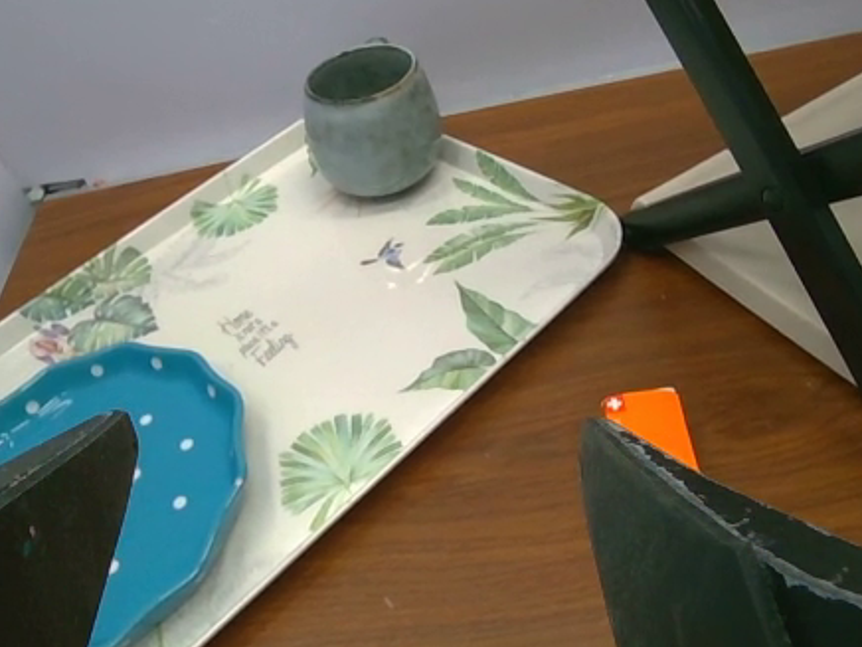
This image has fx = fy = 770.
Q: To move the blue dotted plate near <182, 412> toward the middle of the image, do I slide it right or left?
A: right
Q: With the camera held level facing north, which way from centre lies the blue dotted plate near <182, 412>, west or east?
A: west
